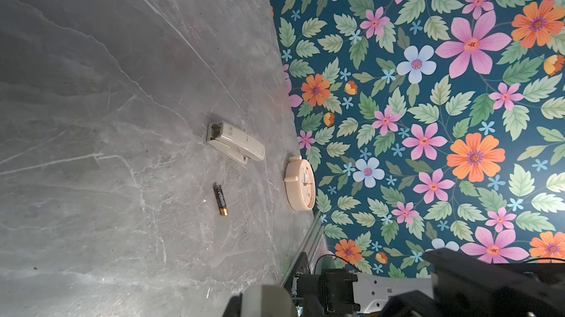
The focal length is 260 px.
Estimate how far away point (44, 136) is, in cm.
20.0
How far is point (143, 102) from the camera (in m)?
0.288
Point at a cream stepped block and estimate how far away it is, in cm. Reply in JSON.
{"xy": [235, 142], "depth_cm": 38.1}
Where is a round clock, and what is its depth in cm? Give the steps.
Location: (299, 184)
Edges: (295, 156), (303, 210)
Apparent size = √((303 − 295)² + (210 − 156)²) = 55 px
Physical size ≈ 12.7 cm
Distance = focal length × physical size / apparent size = 260 × 12.7 / 55 = 60.0 cm
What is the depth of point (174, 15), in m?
0.351
